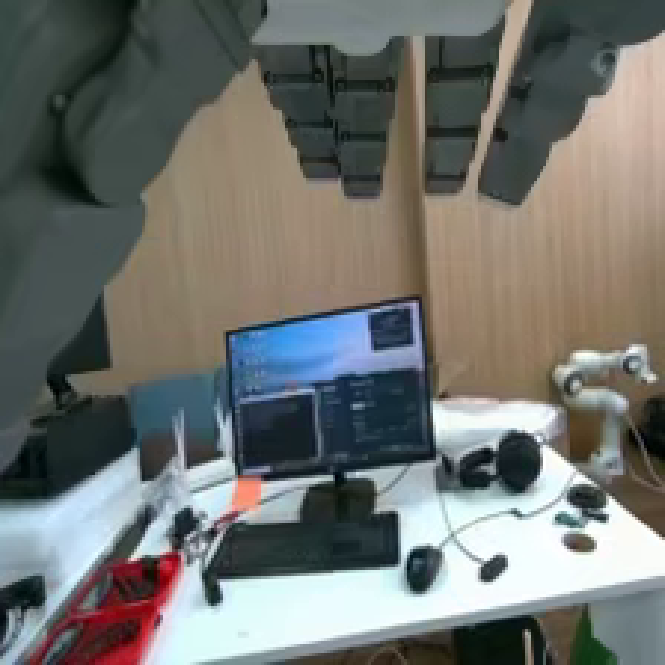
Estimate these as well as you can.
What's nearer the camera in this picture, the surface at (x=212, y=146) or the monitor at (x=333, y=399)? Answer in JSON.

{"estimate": "monitor at (x=333, y=399)"}

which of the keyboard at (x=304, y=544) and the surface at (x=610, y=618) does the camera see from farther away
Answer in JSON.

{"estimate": "keyboard at (x=304, y=544)"}

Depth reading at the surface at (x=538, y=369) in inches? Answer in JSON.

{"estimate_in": 103.5}

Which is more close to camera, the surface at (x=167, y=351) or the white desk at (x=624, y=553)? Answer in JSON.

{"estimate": "white desk at (x=624, y=553)"}

